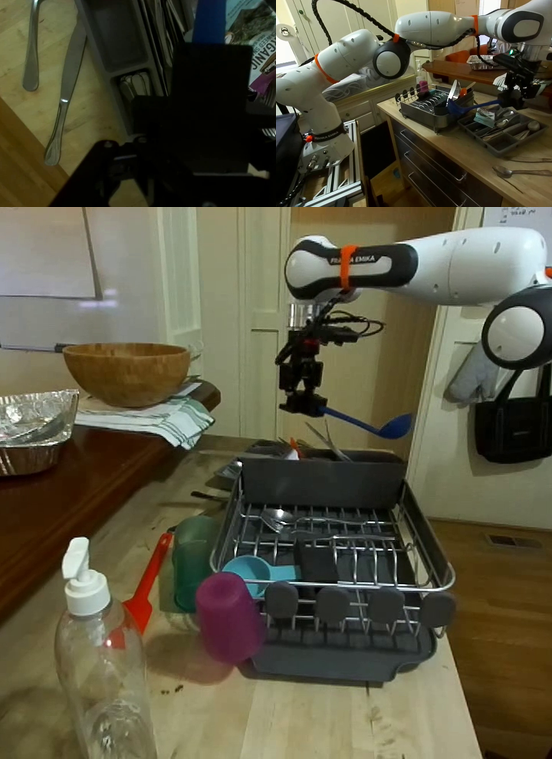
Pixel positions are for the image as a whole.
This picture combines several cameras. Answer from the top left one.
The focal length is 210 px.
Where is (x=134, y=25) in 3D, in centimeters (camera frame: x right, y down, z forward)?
(-0.4, -11.1, 30.3)

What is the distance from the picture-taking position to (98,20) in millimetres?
304

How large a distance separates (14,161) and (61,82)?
1259 mm

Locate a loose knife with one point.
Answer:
(67, 66)

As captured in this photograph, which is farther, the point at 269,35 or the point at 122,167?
the point at 269,35

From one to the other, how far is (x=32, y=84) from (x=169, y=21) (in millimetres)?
221

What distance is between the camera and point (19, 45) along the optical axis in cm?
31.5

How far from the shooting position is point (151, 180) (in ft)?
0.334

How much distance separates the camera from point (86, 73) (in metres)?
0.328

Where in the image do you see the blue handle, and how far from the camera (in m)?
[209, 23], 0.146 m

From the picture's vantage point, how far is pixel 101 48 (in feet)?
0.973

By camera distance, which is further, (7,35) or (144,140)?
(7,35)

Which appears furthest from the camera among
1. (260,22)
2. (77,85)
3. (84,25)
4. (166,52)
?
(77,85)

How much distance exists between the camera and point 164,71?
0.306 metres

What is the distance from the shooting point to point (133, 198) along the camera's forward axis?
393mm

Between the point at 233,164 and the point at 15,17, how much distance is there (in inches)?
12.88

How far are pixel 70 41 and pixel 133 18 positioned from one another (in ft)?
0.315

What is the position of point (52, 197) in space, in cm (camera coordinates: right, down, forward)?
(-55.6, 61.5, 142.6)

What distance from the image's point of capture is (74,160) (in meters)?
0.369
